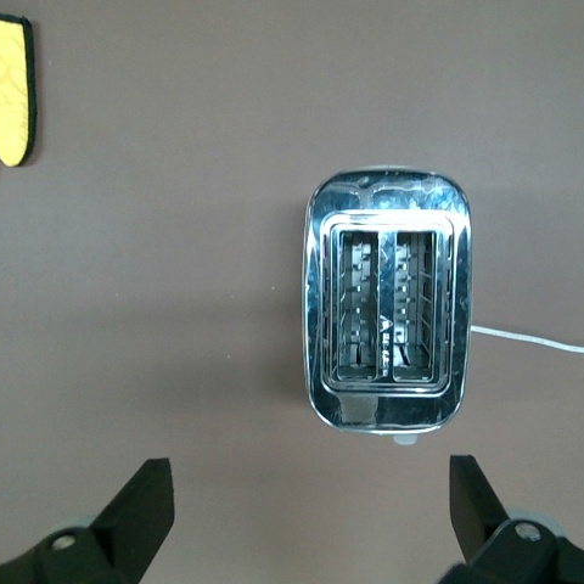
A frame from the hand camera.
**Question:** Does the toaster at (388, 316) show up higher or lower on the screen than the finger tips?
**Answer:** higher

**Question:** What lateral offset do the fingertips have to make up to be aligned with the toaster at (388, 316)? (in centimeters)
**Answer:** 5.5 right

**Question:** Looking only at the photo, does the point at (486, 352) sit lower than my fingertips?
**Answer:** no

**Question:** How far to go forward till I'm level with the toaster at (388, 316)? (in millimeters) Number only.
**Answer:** 269

